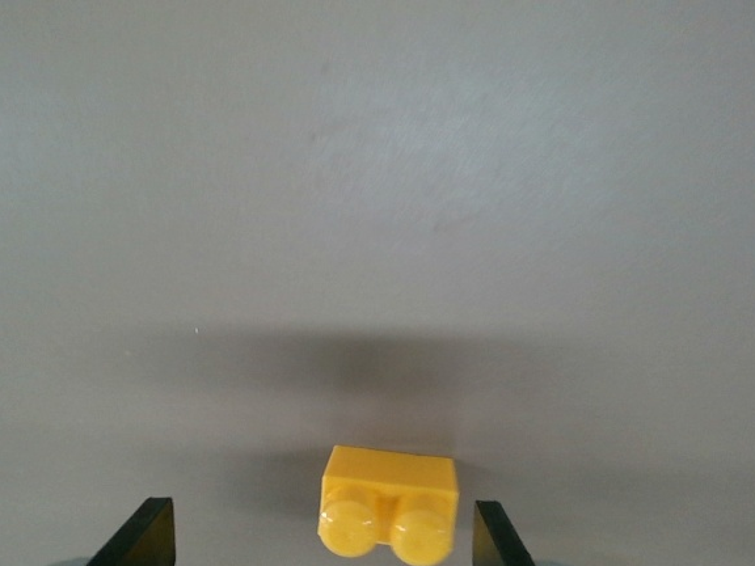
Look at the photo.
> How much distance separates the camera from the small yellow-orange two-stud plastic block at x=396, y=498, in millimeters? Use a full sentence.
From the lens, the small yellow-orange two-stud plastic block at x=396, y=498 is about 227 millimeters away.
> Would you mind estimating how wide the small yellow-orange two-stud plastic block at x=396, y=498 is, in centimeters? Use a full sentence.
The small yellow-orange two-stud plastic block at x=396, y=498 measures 6.0 centimeters across.
